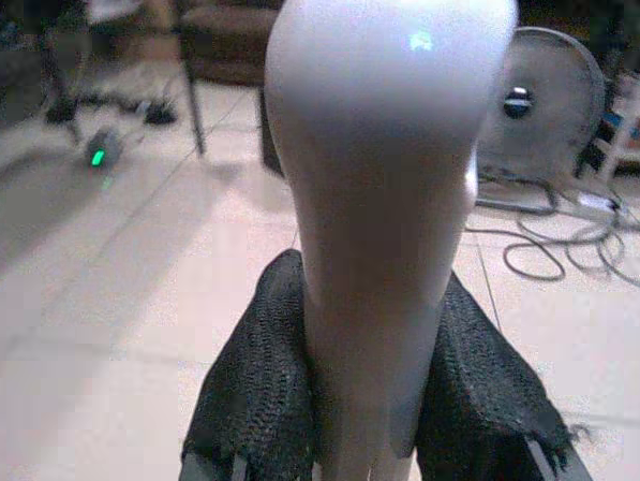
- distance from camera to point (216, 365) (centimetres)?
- approx. 7.6 cm
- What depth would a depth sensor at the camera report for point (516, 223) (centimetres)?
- approx. 125.5 cm
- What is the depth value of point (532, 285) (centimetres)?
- approx. 105.0 cm
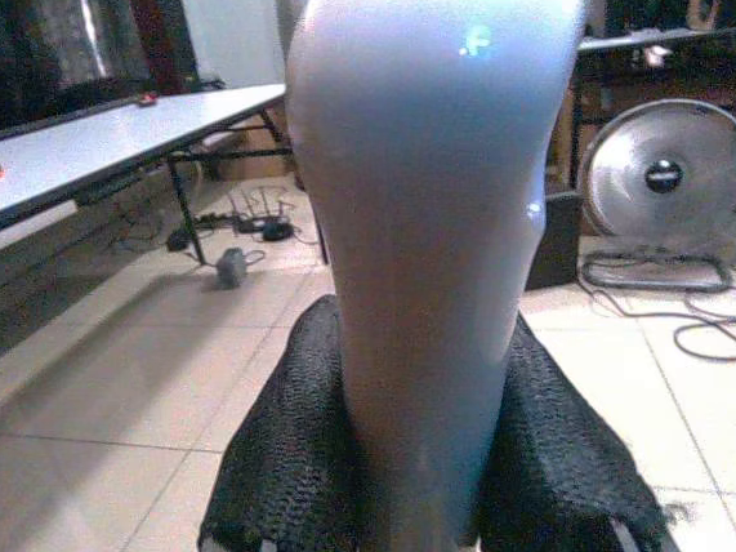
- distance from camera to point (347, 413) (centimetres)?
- approx. 6.3 cm
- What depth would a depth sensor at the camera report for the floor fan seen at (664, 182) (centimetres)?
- approx. 139.7 cm
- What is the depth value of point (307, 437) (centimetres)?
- approx. 6.0 cm
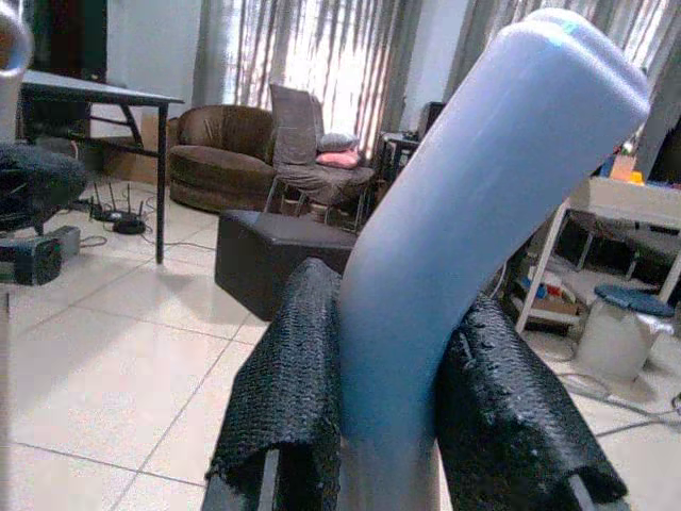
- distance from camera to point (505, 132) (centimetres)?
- approx. 6.3 cm
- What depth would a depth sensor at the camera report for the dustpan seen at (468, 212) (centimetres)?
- approx. 6.5 cm
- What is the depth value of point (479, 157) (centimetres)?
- approx. 6.4 cm
